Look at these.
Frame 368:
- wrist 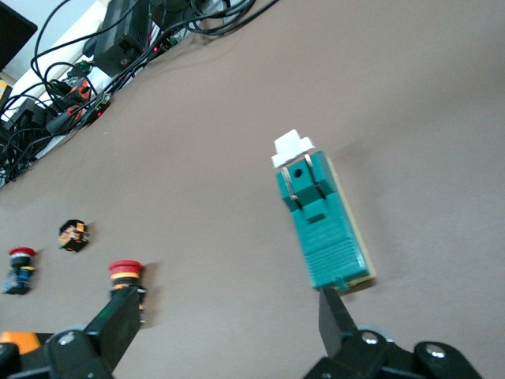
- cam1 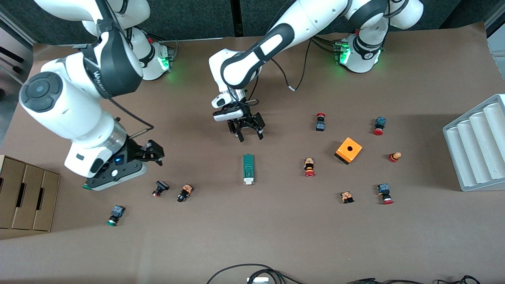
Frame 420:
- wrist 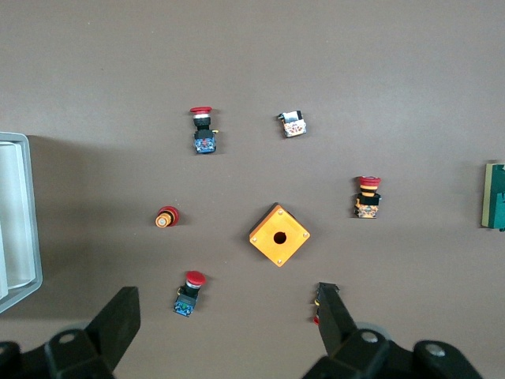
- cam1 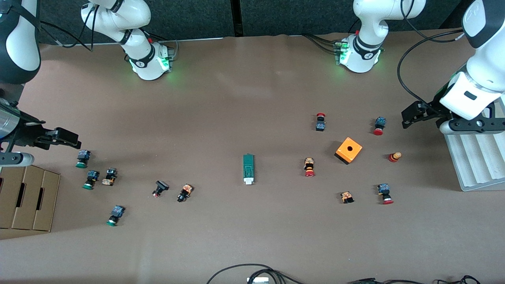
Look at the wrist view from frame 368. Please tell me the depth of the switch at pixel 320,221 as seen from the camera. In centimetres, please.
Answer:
About 24.8 centimeters
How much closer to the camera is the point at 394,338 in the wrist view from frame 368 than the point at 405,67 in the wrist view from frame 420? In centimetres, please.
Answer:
32.8 centimeters
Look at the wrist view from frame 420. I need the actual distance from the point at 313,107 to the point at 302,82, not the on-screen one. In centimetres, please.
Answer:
About 4.8 centimeters
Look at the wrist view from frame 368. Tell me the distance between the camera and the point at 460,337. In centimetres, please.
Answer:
About 19.6 centimeters
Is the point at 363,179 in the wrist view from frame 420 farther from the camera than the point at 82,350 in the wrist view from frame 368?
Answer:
Yep
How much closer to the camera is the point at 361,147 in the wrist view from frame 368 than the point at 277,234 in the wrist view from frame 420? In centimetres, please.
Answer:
23.6 centimeters
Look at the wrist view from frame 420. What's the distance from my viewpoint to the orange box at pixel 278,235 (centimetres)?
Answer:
About 52.5 centimeters
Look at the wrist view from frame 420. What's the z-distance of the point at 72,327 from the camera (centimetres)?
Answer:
About 59.0 centimeters
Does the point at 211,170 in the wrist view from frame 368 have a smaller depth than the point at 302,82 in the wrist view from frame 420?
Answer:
Yep
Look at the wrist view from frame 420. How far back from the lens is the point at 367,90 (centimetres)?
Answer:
About 54.6 centimeters
